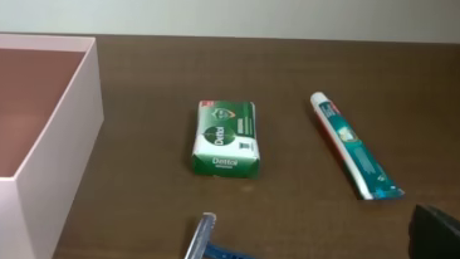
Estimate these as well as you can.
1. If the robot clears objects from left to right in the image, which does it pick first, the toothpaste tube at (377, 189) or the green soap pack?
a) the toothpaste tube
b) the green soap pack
b) the green soap pack
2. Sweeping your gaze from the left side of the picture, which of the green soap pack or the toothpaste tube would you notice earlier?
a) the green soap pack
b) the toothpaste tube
a) the green soap pack
